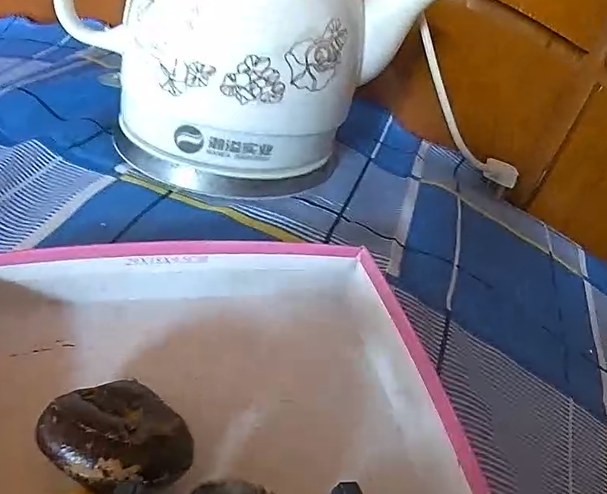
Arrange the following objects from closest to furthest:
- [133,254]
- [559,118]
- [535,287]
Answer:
1. [133,254]
2. [535,287]
3. [559,118]

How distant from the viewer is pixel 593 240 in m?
0.443

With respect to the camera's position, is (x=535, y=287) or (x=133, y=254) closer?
(x=133, y=254)

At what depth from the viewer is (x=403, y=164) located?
404 mm

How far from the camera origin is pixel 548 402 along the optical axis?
0.241m

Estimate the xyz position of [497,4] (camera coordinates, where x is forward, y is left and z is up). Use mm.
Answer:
(365, -172, 220)

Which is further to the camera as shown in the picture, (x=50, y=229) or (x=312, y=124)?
(x=312, y=124)

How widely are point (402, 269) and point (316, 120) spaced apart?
0.099 metres

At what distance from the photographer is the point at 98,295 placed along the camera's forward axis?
19.4 centimetres

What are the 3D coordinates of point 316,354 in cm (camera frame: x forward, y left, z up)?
(20.8, -0.6, -4.6)

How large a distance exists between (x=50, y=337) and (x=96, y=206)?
9.6cm

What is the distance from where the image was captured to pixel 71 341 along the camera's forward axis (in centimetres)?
17.7

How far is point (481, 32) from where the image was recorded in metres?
0.382

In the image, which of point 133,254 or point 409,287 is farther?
point 409,287

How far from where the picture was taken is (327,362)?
0.206m

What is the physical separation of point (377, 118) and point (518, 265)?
7.61 inches

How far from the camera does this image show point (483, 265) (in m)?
0.313

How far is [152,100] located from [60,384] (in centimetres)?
17.1

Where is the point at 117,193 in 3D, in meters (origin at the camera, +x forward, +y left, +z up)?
(0.264, 0.105, 0.034)

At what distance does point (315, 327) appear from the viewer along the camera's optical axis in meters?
0.219

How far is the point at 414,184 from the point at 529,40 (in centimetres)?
18.1

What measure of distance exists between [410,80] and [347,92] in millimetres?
165

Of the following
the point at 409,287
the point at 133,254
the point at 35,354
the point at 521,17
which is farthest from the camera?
the point at 521,17
